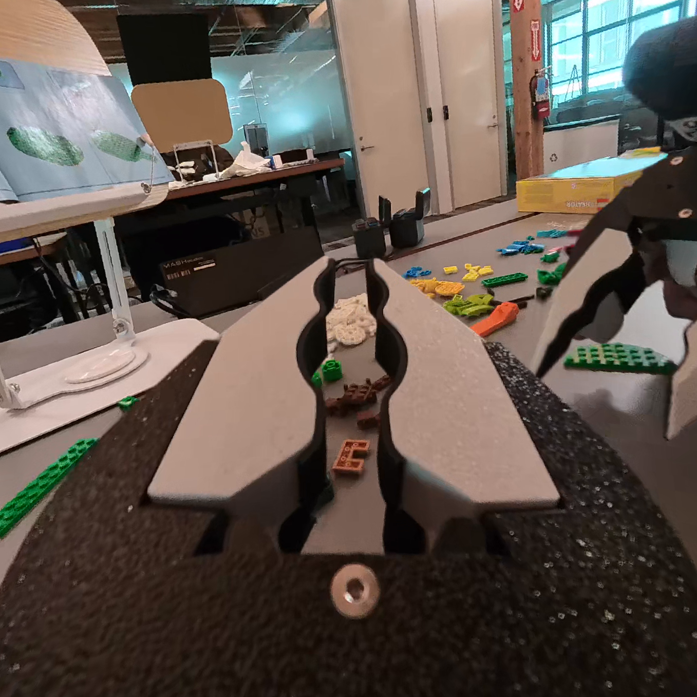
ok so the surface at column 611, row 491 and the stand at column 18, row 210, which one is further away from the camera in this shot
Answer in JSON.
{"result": "stand at column 18, row 210"}
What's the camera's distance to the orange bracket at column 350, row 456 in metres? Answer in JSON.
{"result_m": 0.242}
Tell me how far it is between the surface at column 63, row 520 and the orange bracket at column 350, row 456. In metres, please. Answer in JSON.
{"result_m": 0.186}
